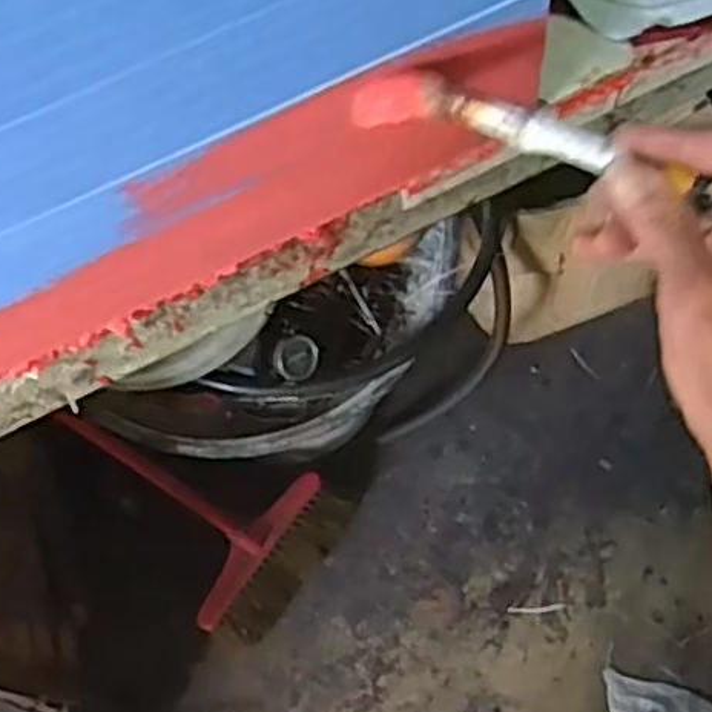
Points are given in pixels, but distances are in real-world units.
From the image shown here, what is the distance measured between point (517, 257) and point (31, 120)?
2.960 feet

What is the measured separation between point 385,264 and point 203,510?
0.37 metres

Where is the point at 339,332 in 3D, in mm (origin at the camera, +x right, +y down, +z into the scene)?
(-15, -22, 976)

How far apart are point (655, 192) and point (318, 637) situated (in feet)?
3.38

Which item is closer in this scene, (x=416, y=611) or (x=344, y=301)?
(x=344, y=301)

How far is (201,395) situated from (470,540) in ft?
1.62

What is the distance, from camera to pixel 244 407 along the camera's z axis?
3.190ft

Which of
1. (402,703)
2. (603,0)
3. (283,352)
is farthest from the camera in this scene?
(402,703)

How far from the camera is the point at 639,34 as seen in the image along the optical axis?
503mm

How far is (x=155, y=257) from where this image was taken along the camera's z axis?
0.44 m

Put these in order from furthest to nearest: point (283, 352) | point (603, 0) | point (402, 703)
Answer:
point (402, 703)
point (283, 352)
point (603, 0)

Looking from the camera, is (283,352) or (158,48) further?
(283,352)

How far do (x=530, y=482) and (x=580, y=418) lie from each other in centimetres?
11.3

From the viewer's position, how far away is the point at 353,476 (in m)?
1.33

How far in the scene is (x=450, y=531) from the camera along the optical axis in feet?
4.28

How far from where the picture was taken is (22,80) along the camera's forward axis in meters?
0.32

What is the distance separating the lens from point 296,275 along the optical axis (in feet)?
1.72

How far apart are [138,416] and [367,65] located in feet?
2.07

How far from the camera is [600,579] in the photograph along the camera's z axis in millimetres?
1275

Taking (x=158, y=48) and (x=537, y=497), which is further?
(x=537, y=497)

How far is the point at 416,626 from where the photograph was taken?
127.6 cm

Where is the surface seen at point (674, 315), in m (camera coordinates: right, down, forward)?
(0.112, -0.014, 0.347)

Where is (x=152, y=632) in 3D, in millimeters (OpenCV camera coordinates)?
(-317, 433, 1523)
